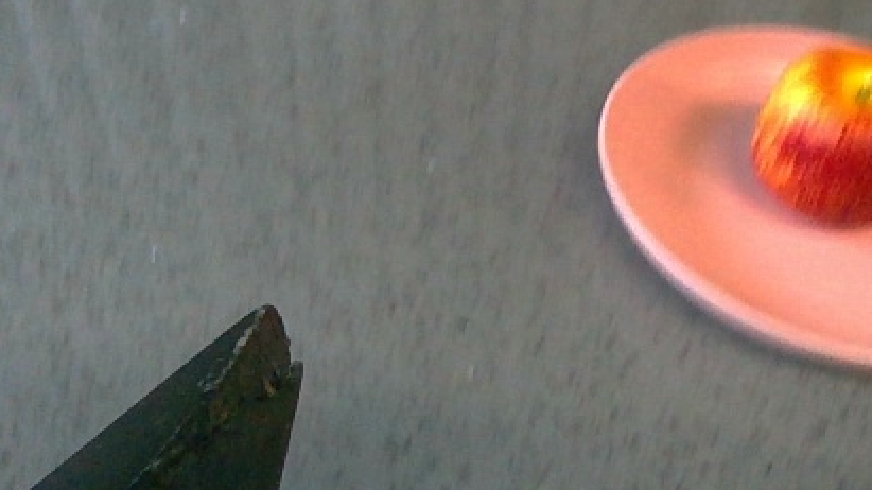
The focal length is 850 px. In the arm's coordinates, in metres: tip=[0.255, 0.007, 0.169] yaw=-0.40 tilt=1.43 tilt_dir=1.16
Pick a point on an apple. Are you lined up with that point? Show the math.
Apple: at (851, 134)
Spot straight below the gripper: below the image
Offset right in the image ≈ 0.109 m
Offset up in the image ≈ 0.173 m
Image right, in the arm's axes = (cos(yaw), sin(yaw)) = (cos(-0.40), sin(-0.40)) = (0.921, -0.389)
Image up, in the arm's axes = (-sin(yaw), cos(yaw)) = (0.389, 0.921)
Move = offset right × image right + offset up × image up = 0.109 × (0.921, -0.389) + 0.173 × (0.389, 0.921) = (0.168, 0.117) m
Target = tip + move = (0.255, 0.007) + (0.168, 0.117) = (0.423, 0.124) m
Length of the move = √(0.168² + 0.117²) = 0.205 m
Lined up (within 0.02 m)? 0.205 ≥ 0.02, so no
